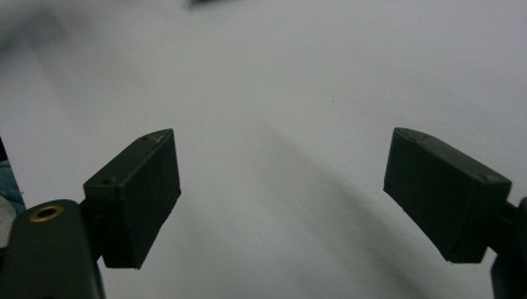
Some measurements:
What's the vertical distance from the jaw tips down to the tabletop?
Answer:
Approximately 3.3 centimeters.
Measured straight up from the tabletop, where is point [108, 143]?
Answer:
Approximately 0.0 centimeters.
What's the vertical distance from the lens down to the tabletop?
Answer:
Approximately 13.5 centimeters.
